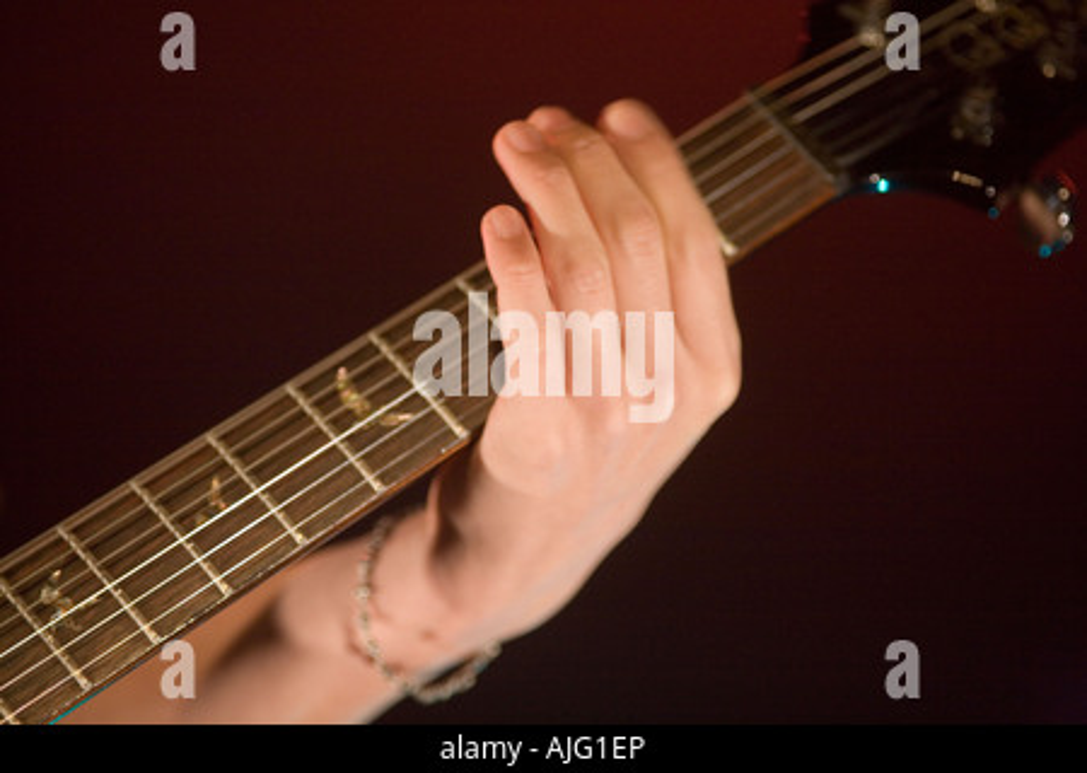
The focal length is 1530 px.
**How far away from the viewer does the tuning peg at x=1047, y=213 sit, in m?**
~0.449 m

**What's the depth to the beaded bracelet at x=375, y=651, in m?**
~0.567 m

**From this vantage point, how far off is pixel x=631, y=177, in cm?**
~46.4 cm

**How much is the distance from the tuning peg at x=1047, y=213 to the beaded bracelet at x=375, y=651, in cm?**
~28.3 cm

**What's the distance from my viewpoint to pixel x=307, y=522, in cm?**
~45.7 cm

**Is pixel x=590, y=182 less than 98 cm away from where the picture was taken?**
yep

